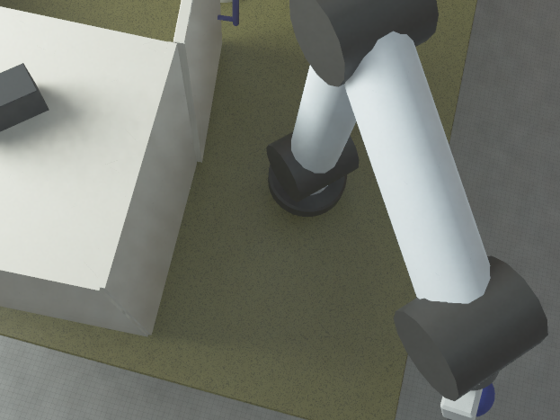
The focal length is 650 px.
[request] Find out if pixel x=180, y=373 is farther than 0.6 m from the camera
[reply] Yep
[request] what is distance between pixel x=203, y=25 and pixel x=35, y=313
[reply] 0.515 m
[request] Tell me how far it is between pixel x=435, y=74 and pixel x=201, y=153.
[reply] 0.463 m
